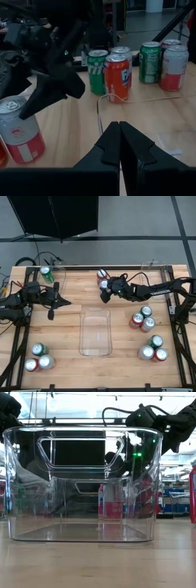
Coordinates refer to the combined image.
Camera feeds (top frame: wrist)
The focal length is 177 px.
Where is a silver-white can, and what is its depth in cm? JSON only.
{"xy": [18, 129], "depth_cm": 29.2}
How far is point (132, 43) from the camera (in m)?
3.51
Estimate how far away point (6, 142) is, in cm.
30.8
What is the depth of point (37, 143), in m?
0.33
